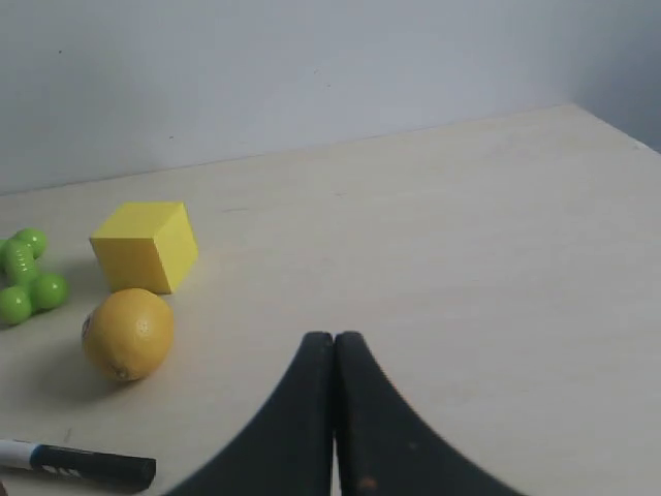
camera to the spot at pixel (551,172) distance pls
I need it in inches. 21.6 in
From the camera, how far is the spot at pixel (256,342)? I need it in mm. 381 mm
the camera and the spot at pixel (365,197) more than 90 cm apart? No
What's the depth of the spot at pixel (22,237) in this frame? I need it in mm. 499 mm
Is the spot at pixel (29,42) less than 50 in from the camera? Yes
